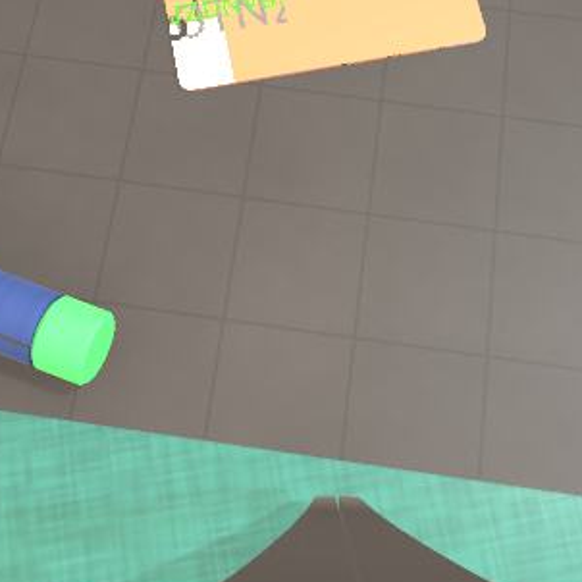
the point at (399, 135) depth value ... 19 cm
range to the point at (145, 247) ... 18 cm
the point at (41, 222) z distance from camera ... 18 cm
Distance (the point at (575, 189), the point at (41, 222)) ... 14 cm
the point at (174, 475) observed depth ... 16 cm
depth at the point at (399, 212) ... 18 cm
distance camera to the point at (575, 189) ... 18 cm
